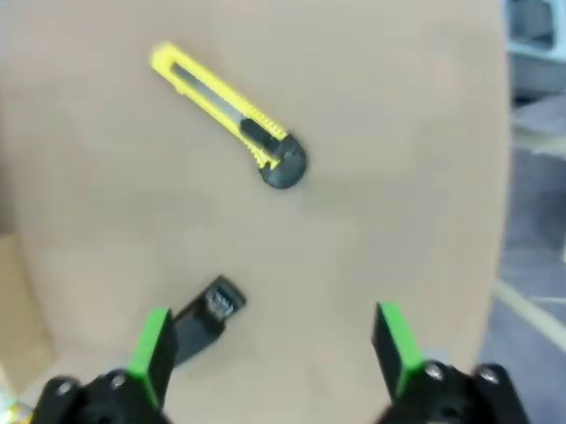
Depth to the knife at [228, 117], please. 27.1 centimetres
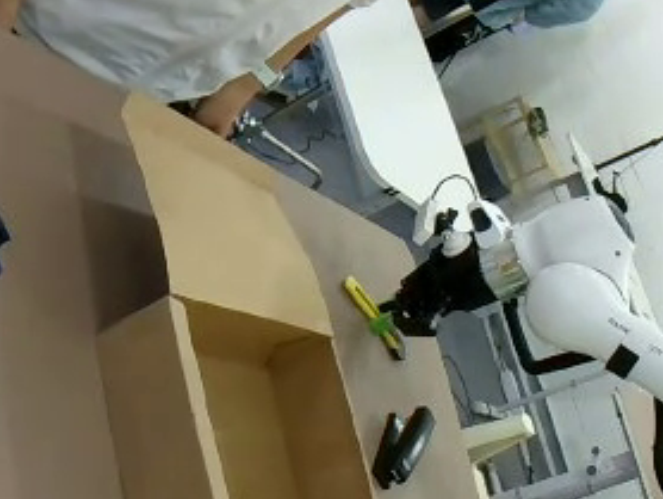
Depth to the box at [234, 392], please. 81.1 centimetres
